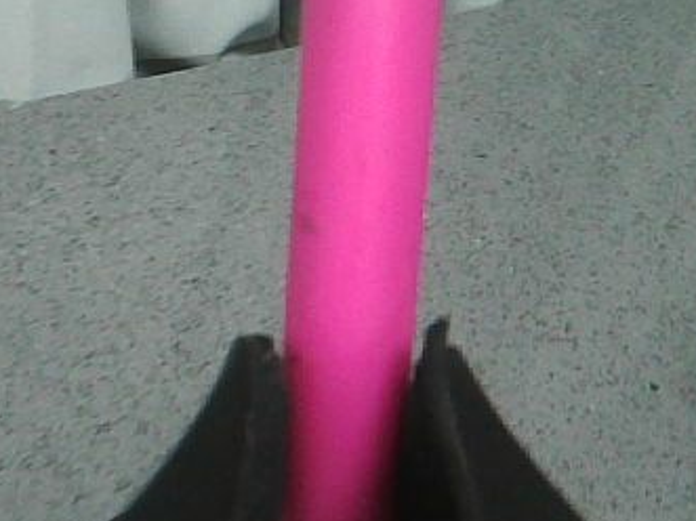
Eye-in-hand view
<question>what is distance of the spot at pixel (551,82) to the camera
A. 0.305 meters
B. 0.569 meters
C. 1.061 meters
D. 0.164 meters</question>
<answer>B</answer>
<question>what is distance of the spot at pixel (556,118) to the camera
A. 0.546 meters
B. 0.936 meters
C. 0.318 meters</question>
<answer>A</answer>
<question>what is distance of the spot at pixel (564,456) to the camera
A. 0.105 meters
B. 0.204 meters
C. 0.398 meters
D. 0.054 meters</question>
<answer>C</answer>
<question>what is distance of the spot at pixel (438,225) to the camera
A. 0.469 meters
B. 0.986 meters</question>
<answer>A</answer>
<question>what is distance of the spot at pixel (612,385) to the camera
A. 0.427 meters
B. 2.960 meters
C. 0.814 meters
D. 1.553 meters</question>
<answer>A</answer>
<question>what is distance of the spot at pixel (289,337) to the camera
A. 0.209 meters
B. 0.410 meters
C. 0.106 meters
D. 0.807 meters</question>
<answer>C</answer>
